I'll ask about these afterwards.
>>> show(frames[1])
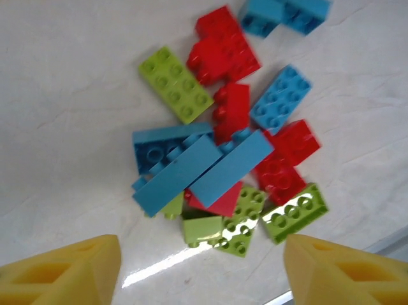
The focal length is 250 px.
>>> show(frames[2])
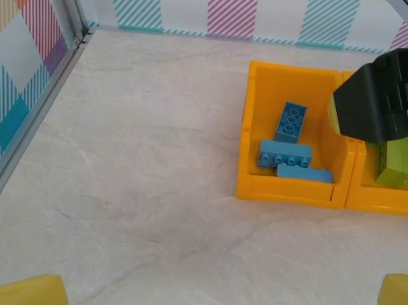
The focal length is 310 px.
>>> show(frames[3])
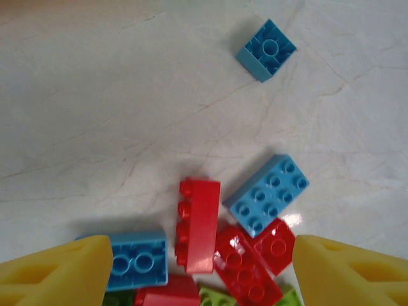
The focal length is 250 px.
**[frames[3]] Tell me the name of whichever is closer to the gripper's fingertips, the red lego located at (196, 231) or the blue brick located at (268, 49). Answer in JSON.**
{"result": "red lego"}

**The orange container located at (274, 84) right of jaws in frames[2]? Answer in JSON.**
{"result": true}

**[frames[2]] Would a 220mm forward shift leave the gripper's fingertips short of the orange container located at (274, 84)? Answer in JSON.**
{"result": true}

